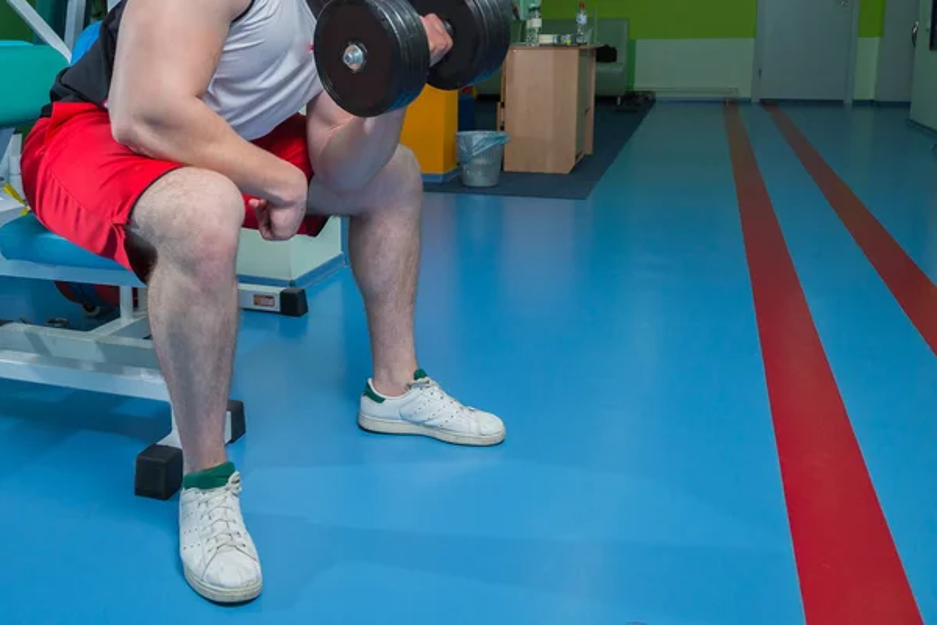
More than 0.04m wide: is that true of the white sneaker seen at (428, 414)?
Yes.
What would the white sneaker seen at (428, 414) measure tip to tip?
0.28m.
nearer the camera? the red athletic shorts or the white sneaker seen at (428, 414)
The red athletic shorts.
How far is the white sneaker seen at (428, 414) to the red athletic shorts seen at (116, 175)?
0.79m.
